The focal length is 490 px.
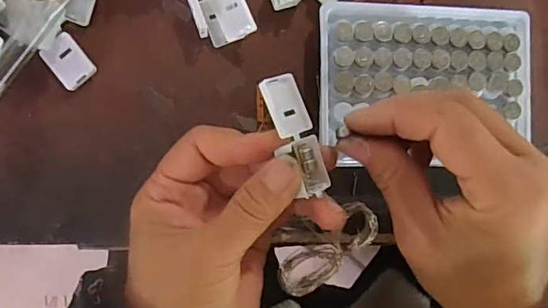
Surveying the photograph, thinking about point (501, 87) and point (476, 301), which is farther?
point (501, 87)

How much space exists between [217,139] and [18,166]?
4.80 inches

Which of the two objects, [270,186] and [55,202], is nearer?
[270,186]

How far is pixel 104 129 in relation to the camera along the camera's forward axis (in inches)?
11.08

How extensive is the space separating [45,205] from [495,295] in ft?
0.763

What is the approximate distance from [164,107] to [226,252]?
10.9 centimetres

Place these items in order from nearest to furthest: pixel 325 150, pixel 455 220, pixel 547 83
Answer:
1. pixel 455 220
2. pixel 325 150
3. pixel 547 83

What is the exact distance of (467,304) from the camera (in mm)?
215

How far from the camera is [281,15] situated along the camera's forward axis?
29.6 centimetres

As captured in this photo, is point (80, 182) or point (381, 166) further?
point (80, 182)

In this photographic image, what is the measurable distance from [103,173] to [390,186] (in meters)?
0.161

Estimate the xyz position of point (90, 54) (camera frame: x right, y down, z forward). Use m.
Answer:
(-0.102, -0.055, 0.278)

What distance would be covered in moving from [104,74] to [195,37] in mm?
55

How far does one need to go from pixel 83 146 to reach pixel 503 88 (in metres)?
0.248

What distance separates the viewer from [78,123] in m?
0.279

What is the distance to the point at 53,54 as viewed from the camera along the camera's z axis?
27.4 centimetres

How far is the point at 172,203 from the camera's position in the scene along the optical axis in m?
0.232

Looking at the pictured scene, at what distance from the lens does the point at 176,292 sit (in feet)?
0.689

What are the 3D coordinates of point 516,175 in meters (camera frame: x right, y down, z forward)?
(0.093, 0.008, 0.186)

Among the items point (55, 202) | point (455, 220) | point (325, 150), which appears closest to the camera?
point (455, 220)

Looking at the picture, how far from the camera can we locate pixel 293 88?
0.227 meters

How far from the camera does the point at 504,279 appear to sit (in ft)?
0.660

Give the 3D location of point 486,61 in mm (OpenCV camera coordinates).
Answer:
(127, -55, 293)
